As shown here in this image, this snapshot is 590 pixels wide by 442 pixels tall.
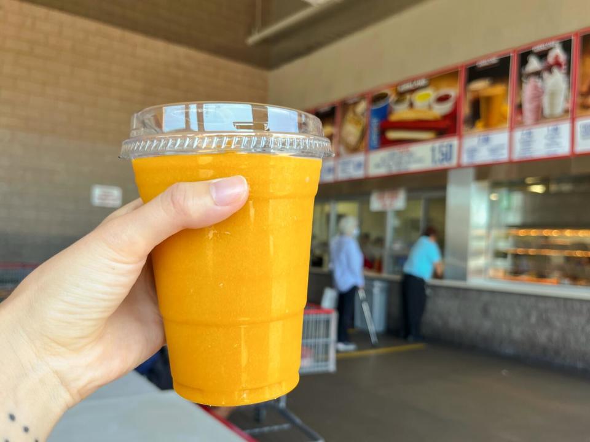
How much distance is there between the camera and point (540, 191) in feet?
24.4

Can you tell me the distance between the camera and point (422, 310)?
286 inches

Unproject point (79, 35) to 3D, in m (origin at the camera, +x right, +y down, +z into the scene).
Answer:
(-3.49, -3.01, 8.05)

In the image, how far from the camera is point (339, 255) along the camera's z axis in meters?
6.86

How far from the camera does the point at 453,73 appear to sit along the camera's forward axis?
694 centimetres

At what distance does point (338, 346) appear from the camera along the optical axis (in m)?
6.49

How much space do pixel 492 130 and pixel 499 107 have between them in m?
0.30

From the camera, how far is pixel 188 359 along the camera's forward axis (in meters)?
0.74

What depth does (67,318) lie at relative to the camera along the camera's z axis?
0.78 metres

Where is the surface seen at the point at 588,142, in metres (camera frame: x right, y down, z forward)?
(3.27, -0.88, 5.53)

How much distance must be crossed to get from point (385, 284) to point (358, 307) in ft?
1.85

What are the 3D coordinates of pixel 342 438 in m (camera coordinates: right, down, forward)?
(0.35, 1.59, 3.62)

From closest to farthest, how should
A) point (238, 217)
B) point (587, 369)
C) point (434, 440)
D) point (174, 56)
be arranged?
point (238, 217) < point (434, 440) < point (587, 369) < point (174, 56)

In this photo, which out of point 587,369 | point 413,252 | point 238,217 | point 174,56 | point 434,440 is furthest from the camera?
point 174,56

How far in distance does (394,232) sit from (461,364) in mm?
2994

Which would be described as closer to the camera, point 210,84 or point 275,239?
point 275,239

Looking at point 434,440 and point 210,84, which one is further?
point 210,84

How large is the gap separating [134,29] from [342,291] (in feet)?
18.7

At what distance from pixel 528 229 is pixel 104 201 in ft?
22.2

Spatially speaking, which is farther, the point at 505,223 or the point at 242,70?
the point at 242,70

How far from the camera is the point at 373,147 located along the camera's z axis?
8125 millimetres

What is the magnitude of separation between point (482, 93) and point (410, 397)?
13.5ft

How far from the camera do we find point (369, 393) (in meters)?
4.68
